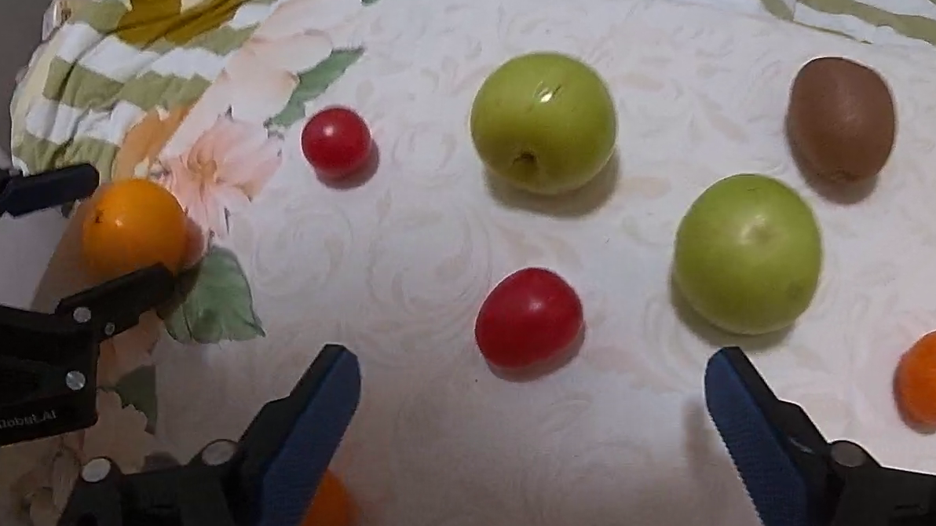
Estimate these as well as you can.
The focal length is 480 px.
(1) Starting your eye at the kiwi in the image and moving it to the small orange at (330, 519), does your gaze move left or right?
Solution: left
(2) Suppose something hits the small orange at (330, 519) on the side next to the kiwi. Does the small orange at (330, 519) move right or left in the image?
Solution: left
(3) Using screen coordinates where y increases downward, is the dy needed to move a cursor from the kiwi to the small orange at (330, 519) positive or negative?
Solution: positive
